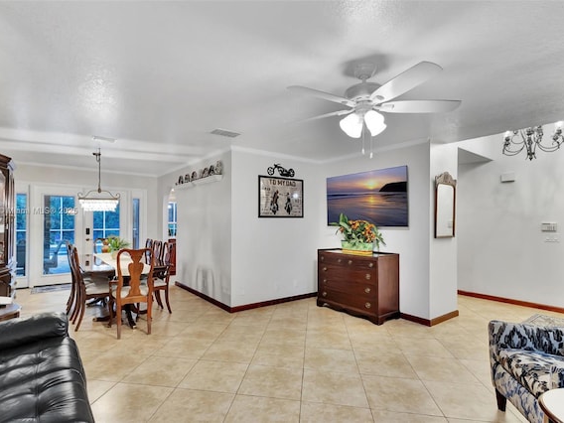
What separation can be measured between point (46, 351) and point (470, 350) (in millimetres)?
3685

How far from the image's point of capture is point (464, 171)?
5.65 m

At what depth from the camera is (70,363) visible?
1754mm

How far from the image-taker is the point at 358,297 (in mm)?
4234

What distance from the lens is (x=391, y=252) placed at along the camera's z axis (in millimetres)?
4417

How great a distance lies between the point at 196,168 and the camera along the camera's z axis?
17.6ft

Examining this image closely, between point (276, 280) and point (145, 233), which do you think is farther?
point (145, 233)

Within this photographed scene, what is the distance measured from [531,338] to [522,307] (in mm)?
3284

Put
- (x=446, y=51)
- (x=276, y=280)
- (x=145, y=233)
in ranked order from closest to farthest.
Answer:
(x=446, y=51) < (x=276, y=280) < (x=145, y=233)

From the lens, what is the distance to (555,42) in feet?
5.99

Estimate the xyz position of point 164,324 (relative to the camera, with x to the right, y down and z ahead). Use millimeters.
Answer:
(-1482, 1415, 3903)

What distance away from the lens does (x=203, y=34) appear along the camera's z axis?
5.56 feet

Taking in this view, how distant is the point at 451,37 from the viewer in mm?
1755

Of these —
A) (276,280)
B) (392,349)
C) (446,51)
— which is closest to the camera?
(446,51)

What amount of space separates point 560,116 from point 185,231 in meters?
5.34

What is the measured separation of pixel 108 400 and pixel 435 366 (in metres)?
2.71

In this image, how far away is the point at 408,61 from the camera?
2.00m

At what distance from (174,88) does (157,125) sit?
111 centimetres

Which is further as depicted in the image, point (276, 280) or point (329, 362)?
point (276, 280)

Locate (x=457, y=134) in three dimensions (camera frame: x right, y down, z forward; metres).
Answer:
(2.03, -0.89, 3.77)

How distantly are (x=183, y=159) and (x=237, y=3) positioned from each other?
13.4ft

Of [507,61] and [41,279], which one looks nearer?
[507,61]

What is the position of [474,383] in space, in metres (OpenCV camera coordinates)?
(1.54, 1.39, 2.62)
